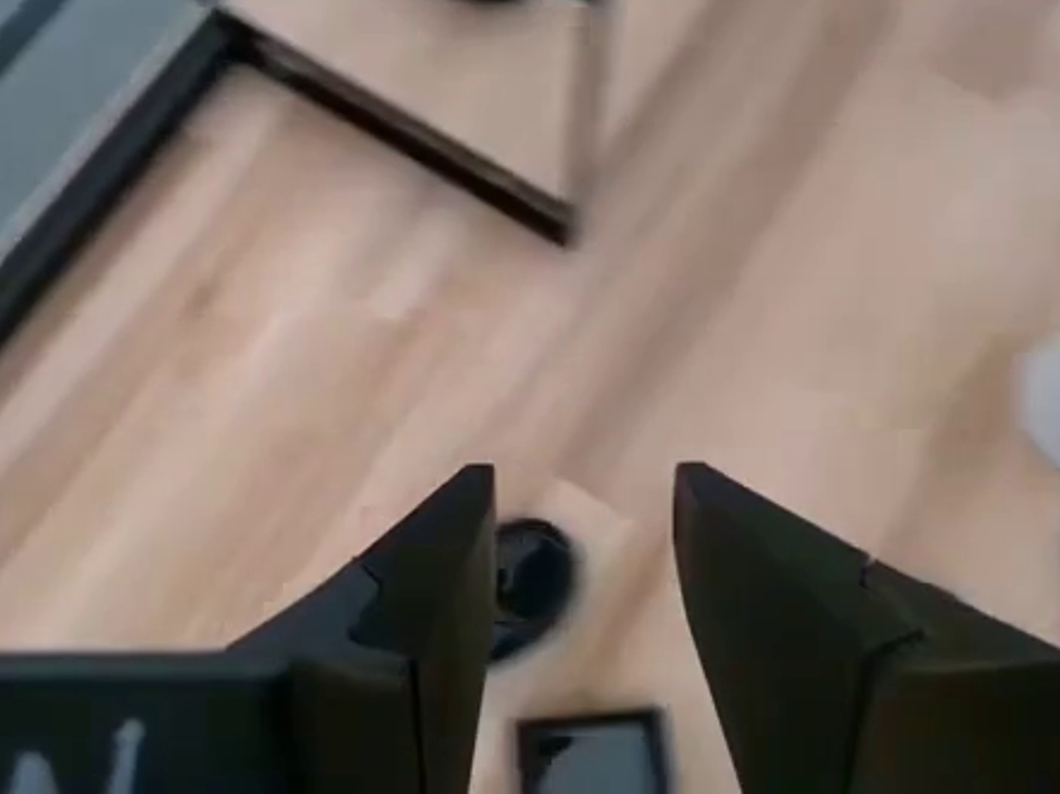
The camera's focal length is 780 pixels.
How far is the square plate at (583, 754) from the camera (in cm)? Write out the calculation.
Physical size ≈ 5.8 cm
Edges: (519, 750), (665, 750)
Apparent size = 665 - 519 = 146 px
Depth = focal length × physical size / apparent size = 780 × 5.8 / 146 = 31.0 cm
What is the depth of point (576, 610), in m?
0.329
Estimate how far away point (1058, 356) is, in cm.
31.6
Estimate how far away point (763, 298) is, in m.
0.356
